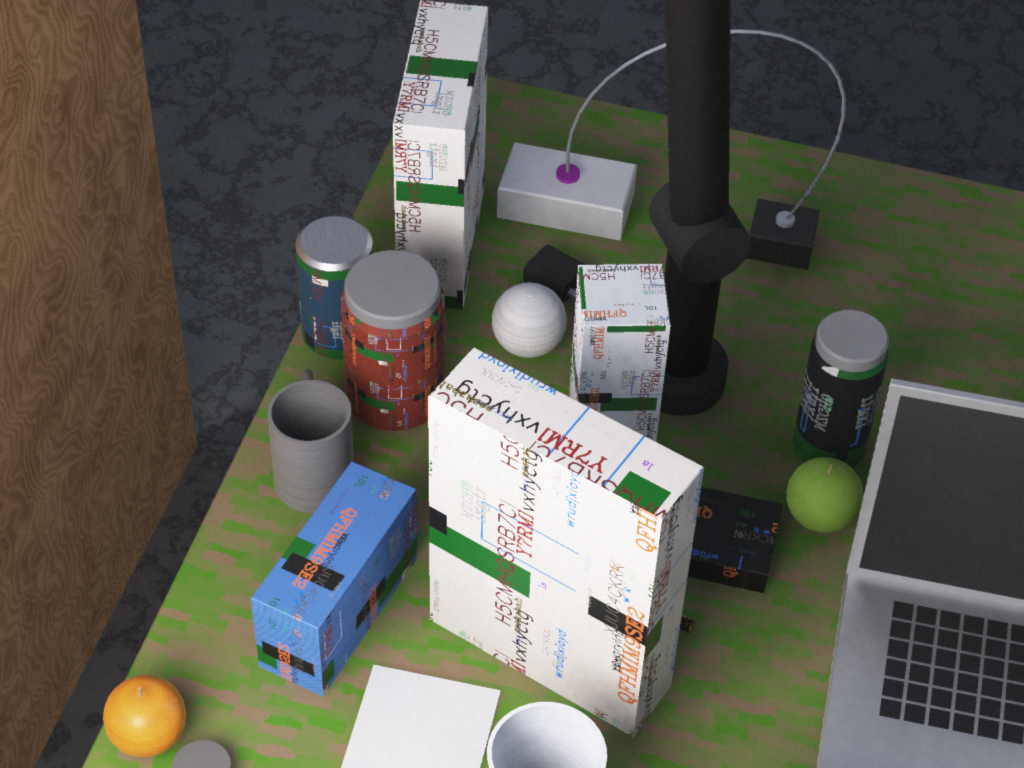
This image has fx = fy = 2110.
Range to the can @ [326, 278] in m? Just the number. 1.8
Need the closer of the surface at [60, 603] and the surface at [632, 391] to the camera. surface at [632, 391]
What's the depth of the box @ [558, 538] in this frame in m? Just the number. 1.5
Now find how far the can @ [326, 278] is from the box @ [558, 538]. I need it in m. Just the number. 0.4
